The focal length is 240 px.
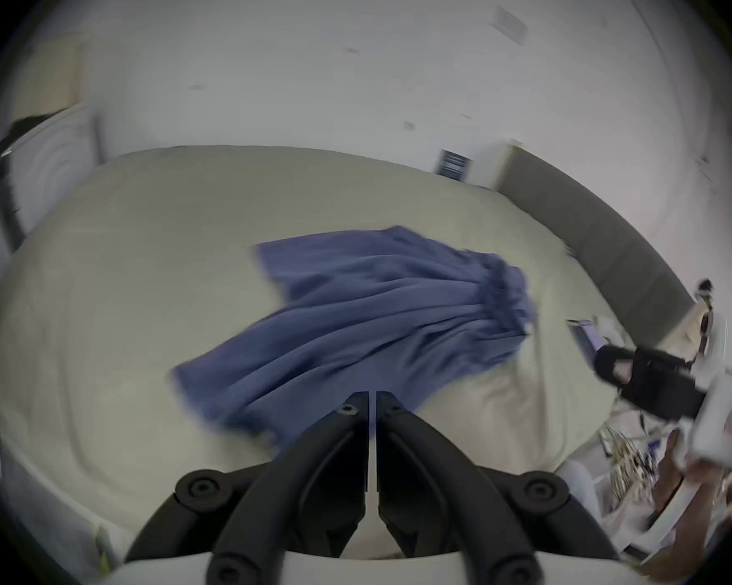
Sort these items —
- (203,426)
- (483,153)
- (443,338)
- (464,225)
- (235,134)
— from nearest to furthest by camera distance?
1. (203,426)
2. (443,338)
3. (464,225)
4. (235,134)
5. (483,153)

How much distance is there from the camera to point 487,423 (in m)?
0.241

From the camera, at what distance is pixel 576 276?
0.590 meters

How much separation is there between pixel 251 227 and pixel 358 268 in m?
0.210

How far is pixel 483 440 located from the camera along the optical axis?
226 millimetres

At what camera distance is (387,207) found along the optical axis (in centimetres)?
53.2

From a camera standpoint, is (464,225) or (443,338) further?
(464,225)

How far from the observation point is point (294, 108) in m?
0.815

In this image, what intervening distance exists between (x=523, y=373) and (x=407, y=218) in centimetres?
39.9

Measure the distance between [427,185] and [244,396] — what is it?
78.1 centimetres

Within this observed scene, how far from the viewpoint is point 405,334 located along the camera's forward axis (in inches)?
11.20

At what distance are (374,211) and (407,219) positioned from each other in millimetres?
76

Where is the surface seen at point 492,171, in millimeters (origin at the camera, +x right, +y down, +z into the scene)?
(725, -706, 1121)

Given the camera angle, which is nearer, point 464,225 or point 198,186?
point 198,186

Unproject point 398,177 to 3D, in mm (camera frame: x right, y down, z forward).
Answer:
(108, -390, 730)

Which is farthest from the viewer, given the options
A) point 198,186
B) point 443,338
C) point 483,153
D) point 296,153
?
point 483,153

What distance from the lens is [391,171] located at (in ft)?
2.496

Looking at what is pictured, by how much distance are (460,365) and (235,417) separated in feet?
0.869

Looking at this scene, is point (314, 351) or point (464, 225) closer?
point (314, 351)

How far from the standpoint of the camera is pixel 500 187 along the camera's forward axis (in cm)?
119.8

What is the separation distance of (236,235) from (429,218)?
0.431 m

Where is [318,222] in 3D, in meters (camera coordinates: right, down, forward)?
(-0.090, -0.132, 0.427)

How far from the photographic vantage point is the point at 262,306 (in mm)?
282
